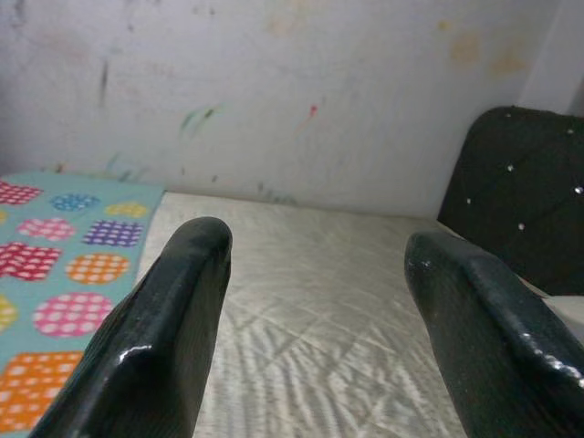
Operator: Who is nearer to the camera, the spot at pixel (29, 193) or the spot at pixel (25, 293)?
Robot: the spot at pixel (25, 293)
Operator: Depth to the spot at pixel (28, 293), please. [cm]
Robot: 68.3 cm
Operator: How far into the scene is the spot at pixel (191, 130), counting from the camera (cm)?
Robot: 127.6 cm
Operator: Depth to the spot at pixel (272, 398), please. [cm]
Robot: 57.9 cm
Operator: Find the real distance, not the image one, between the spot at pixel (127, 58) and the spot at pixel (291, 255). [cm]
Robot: 78.7 cm
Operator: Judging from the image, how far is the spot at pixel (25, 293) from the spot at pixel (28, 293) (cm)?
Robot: 0.6 cm
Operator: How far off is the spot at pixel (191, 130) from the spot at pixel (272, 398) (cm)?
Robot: 95.9 cm
